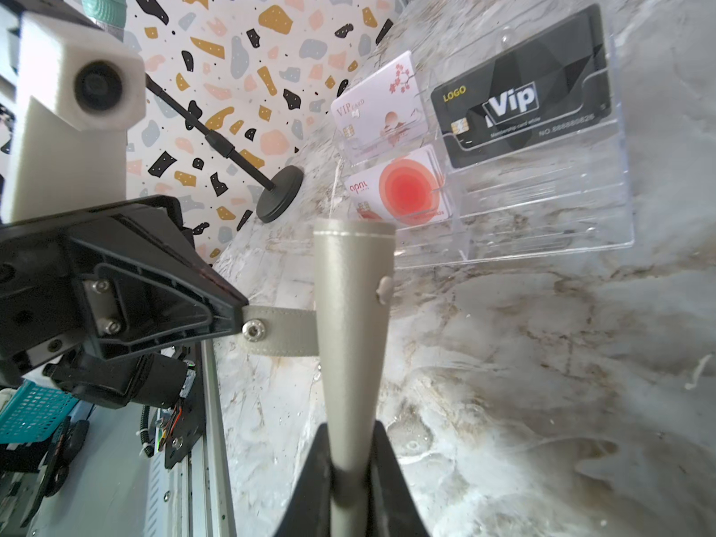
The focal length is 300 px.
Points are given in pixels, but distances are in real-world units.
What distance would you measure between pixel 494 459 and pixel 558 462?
1.23 inches

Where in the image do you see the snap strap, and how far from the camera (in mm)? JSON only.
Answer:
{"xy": [285, 333], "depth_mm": 139}

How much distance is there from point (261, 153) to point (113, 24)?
30.6 cm

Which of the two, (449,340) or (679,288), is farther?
(449,340)

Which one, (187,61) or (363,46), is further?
(363,46)

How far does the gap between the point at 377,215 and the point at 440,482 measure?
0.195 meters

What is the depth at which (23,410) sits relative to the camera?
2.156ft

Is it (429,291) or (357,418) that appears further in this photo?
(429,291)

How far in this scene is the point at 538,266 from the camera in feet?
0.681

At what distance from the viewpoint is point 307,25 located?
596mm

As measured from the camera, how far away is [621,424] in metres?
0.148

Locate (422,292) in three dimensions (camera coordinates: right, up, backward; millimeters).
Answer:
(54, -19, -256)

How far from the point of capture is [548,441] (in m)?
0.162

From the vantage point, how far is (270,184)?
545 mm

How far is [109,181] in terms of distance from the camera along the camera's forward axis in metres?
0.150

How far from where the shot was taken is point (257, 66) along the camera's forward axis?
587 millimetres

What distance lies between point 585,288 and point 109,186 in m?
0.271

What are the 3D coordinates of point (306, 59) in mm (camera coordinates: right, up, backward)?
(-107, 404, -618)
